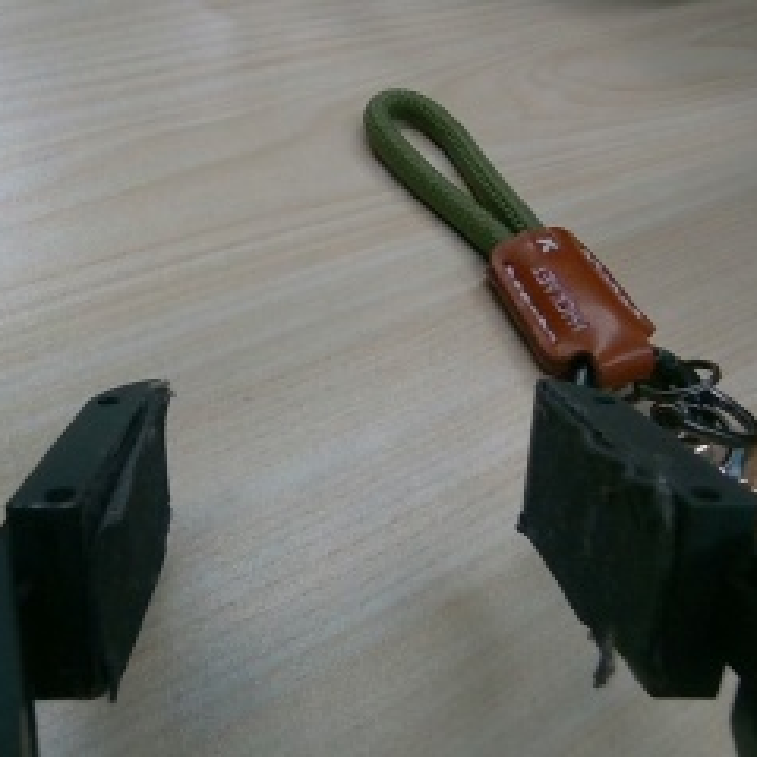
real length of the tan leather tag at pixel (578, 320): 41 millimeters.
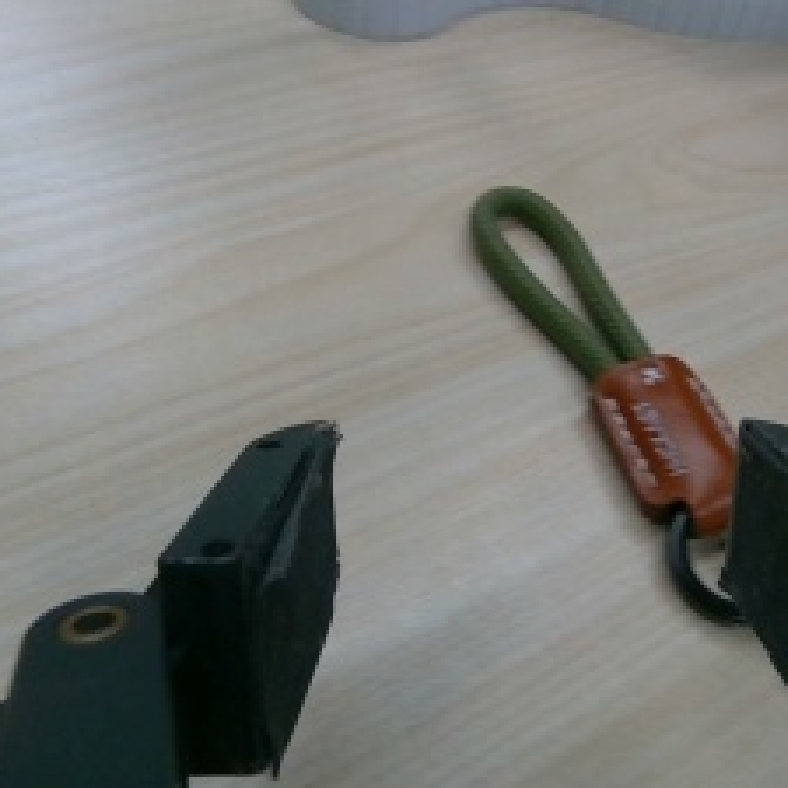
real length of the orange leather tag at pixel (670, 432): 40 millimeters.
